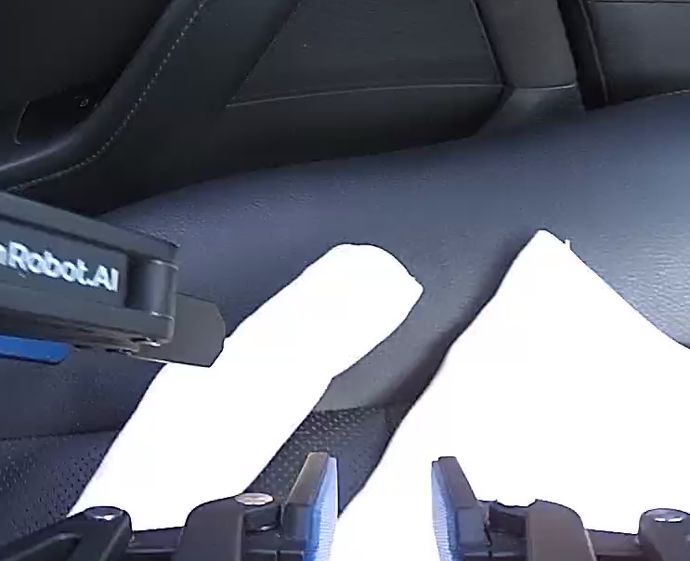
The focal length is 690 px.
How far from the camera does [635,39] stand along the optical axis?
0.356 meters

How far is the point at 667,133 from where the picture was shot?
0.899ft

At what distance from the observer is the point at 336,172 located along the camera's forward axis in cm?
28.7

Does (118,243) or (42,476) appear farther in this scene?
(42,476)

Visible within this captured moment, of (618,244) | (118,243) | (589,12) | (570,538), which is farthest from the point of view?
(589,12)

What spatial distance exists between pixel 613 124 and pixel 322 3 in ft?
0.544

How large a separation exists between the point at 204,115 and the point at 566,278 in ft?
0.639

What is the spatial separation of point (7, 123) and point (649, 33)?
39.1cm

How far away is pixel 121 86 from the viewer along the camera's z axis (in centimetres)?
32.3

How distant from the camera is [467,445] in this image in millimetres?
219

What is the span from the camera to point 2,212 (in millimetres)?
97

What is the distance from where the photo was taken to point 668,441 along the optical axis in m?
0.213

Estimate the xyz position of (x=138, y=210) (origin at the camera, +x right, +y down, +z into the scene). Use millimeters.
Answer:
(-88, -30, 283)

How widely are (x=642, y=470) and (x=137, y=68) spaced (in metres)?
0.281

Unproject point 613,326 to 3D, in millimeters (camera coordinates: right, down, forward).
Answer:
(98, 17, 239)

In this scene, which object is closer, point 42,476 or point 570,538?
point 570,538

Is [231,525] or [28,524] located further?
[28,524]

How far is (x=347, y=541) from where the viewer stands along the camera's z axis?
0.584 feet

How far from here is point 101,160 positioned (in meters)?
0.344

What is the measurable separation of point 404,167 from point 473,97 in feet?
0.438

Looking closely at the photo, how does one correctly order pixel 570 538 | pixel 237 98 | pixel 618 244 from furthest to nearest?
pixel 237 98 → pixel 618 244 → pixel 570 538

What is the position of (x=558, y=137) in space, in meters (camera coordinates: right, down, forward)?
(0.091, -0.062, 0.283)

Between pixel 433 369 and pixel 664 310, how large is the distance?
0.096m
